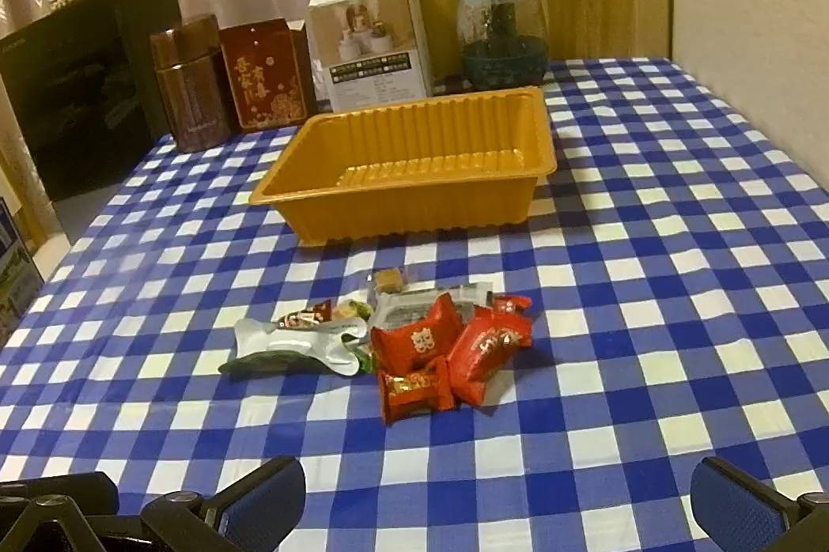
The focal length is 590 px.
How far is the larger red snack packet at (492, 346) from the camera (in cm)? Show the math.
Actual span ≈ 3.4 cm
Opposite edges: (466, 325), (508, 360)
Apparent span = √((508 − 466)² + (360 − 325)²) = 55 px
Depth = focal length × actual span ÷ apparent span = 590 × 3.4 ÷ 55 = 36.5 cm
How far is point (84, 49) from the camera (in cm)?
79.9
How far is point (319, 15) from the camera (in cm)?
67.8
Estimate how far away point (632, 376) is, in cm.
37.7
